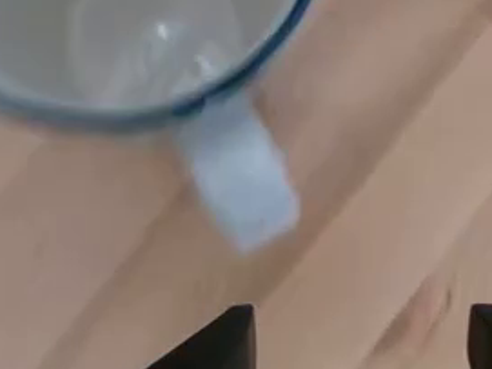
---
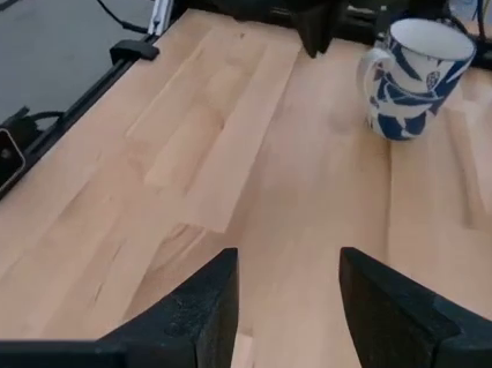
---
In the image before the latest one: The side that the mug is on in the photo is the left.
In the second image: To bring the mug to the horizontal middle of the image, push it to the left.
